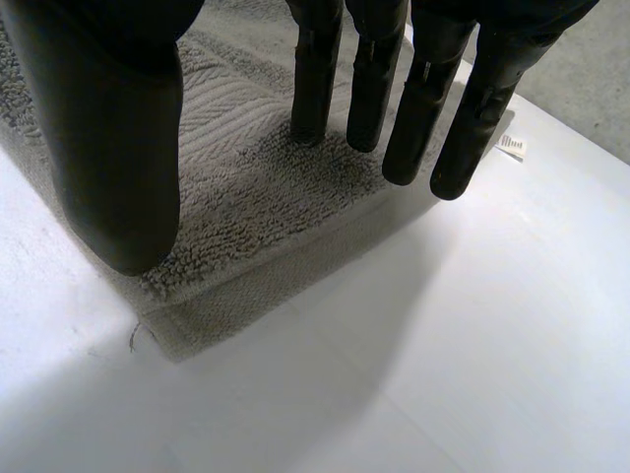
<question>Find the distance between the surface at x=624, y=120 and the camera. Give it in cm. A rough figure will do. Answer in a sentence.</question>
<answer>The distance between the lens and the surface at x=624, y=120 is 48cm.</answer>
<question>The surface at x=594, y=113 — depth? Give it in cm. A rough figure will do. Answer in a sentence.</question>
<answer>Seen from the camera, the surface at x=594, y=113 lies at a depth of 50cm.</answer>
<question>Distance between the surface at x=605, y=188 and the surface at x=594, y=113 please
Give it in cm. A rough figure will do. Answer in a sentence.</question>
<answer>The direct distance between the surface at x=605, y=188 and the surface at x=594, y=113 works out to 13cm.</answer>
<question>Depth of the surface at x=499, y=137 from the viewer? Give it in cm. A rough figure will do. Answer in a sentence.</question>
<answer>The surface at x=499, y=137 sits 41cm from the camera.</answer>
<question>How far is it from the surface at x=624, y=120 over to the surface at x=567, y=57? Give it in cm. A rough figure will do. Answer in a sentence.</question>
<answer>Going straight from the surface at x=624, y=120 to the surface at x=567, y=57 covers 11cm.</answer>
<question>Depth to the surface at x=605, y=188, please. Give it in cm. A rough figure will do. Answer in a sentence.</question>
<answer>From where the picture was taken, the surface at x=605, y=188 is about 43cm away.</answer>
<question>Report the depth value at the surface at x=564, y=200. Give it in cm. A rough figure will do. Answer in a sentence.</question>
<answer>The surface at x=564, y=200 sits 38cm from the camera.</answer>
<question>Distance from the surface at x=499, y=137 to the surface at x=493, y=156? Give it in cm. A rough figure will do. Answer in a sentence.</question>
<answer>Measured in 3D, the distance from the surface at x=493, y=156 to the surface at x=499, y=137 is 4cm.</answer>
